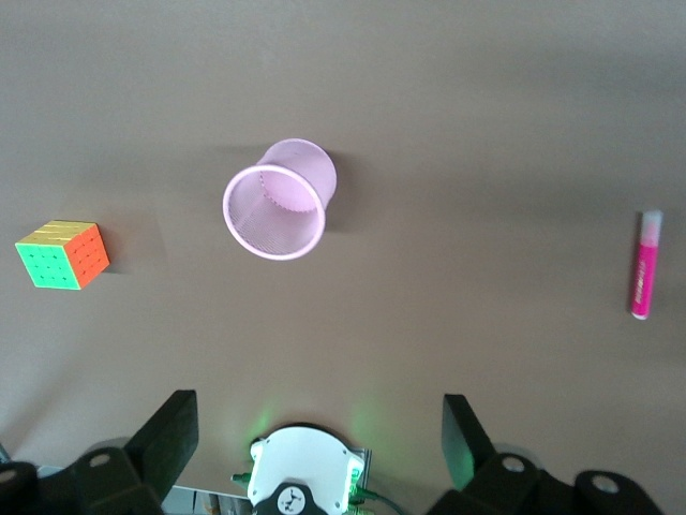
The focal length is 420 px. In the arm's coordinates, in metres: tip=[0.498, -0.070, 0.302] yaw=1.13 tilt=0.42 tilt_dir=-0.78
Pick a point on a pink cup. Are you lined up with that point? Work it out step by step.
Pink cup: at (277, 199)
Where the gripper would land: (377, 186)
Offset right in the image ≈ -0.109 m
Offset up in the image ≈ -0.016 m
Image right, in the arm's axes = (cos(yaw), sin(yaw)) = (cos(1.13), sin(1.13)) = (0.427, 0.904)
Image up, in the arm's axes = (-sin(yaw), cos(yaw)) = (-0.904, 0.427)
Move = offset right · image right + offset up · image up = -0.109 · (0.427, 0.904) + (-0.016) · (-0.904, 0.427) = (-0.032, -0.105) m
New position = tip + move = (0.498, -0.070) + (-0.032, -0.105) = (0.466, -0.175) m
Distance to move = √((-0.032)² + (-0.105)²) = 0.110 m
Lined up (within 0.02 m)? 0.110 ≥ 0.02, so no
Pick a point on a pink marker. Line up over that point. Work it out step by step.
Pink marker: at (646, 260)
Where the gripper would land: (377, 186)
Offset right in the image ≈ 0.283 m
Offset up in the image ≈ -0.071 m
Image right, in the arm's axes = (cos(yaw), sin(yaw)) = (cos(1.13), sin(1.13)) = (0.427, 0.904)
Image up, in the arm's axes = (-sin(yaw), cos(yaw)) = (-0.904, 0.427)
Move = offset right · image right + offset up · image up = 0.283 · (0.427, 0.904) + (-0.071) · (-0.904, 0.427) = (0.185, 0.226) m
New position = tip + move = (0.498, -0.070) + (0.185, 0.226) = (0.683, 0.156) m
Distance to move = √(0.185² + 0.226²) = 0.292 m
Already lined up (within 0.02 m)? 0.292 ≥ 0.02, so no
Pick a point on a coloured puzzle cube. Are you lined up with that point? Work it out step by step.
Coloured puzzle cube: at (62, 254)
Where the gripper would land: (377, 186)
Offset right in the image ≈ -0.347 m
Offset up in the image ≈ -0.070 m
Image right, in the arm's axes = (cos(yaw), sin(yaw)) = (cos(1.13), sin(1.13)) = (0.427, 0.904)
Image up, in the arm's axes = (-sin(yaw), cos(yaw)) = (-0.904, 0.427)
Move = offset right · image right + offset up · image up = -0.347 · (0.427, 0.904) + (-0.070) · (-0.904, 0.427) = (-0.085, -0.344) m
New position = tip + move = (0.498, -0.070) + (-0.085, -0.344) = (0.413, -0.414) m
Distance to move = √((-0.085)² + (-0.344)²) = 0.354 m
Lined up (within 0.02 m)? 0.354 ≥ 0.02, so no
